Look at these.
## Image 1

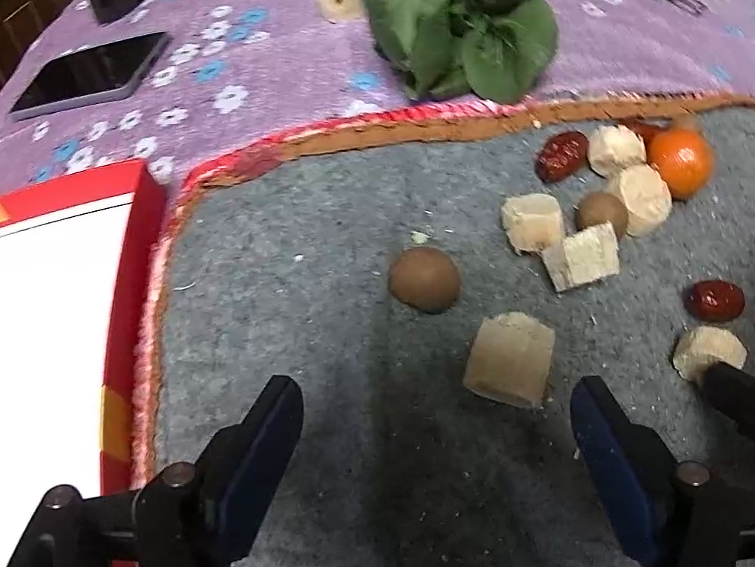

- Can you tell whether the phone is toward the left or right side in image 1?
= left
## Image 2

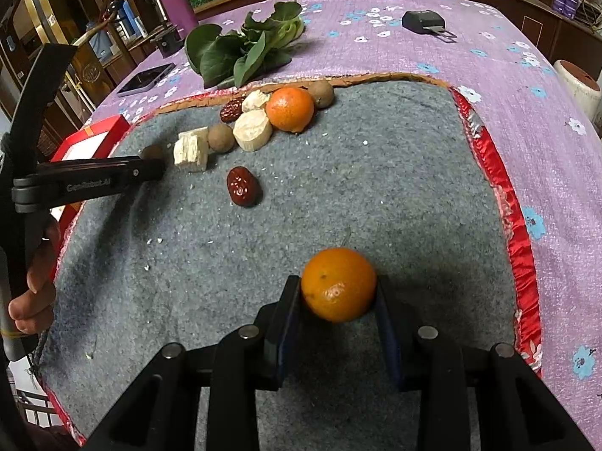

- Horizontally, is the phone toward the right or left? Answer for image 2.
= left
